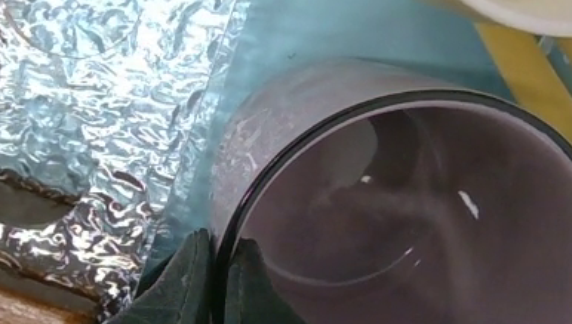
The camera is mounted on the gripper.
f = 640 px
In terms of depth, which comes first from the camera: the point at <520, 272> or the point at <369, 24>? -> the point at <520, 272>
In terms of depth, which comes first from the camera: the point at <97, 130> or the point at <191, 308>? -> the point at <191, 308>
How far do you reckon the point at <15, 305> is from the point at <91, 178>, in meters? -> 0.035 m
How far off is the point at <91, 178> from whoever took this picture, in meters? -> 0.159 m
If I'm looking through this camera, how far away is the point at <15, 305>, in meters? -> 0.149 m
